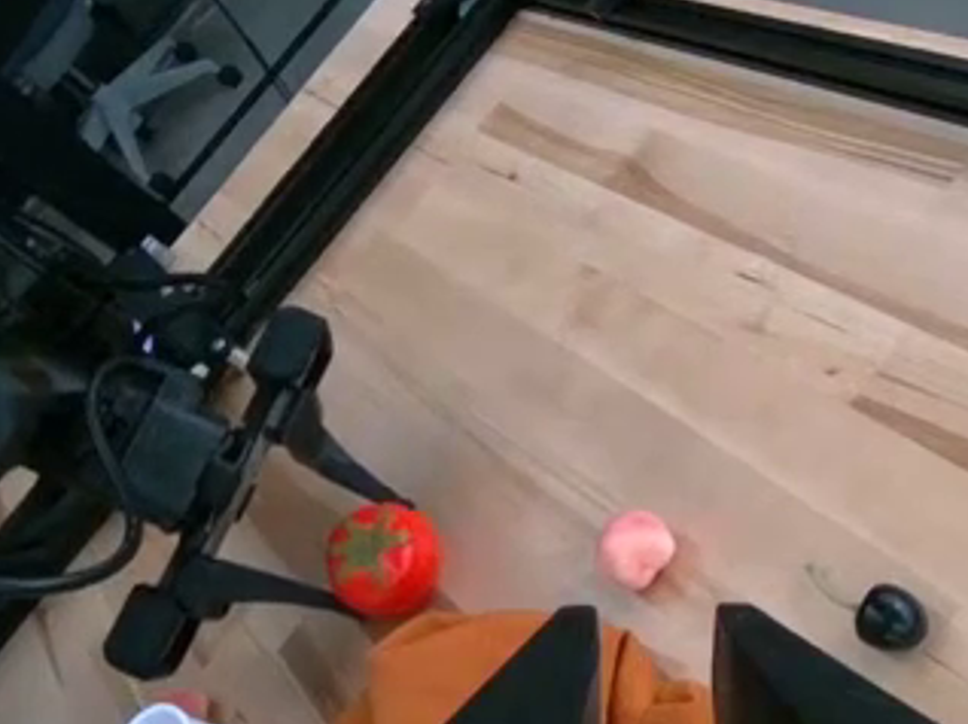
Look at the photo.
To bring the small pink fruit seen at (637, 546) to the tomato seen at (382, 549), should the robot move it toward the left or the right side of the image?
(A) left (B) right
A
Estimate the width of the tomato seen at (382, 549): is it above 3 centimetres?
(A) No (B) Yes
B
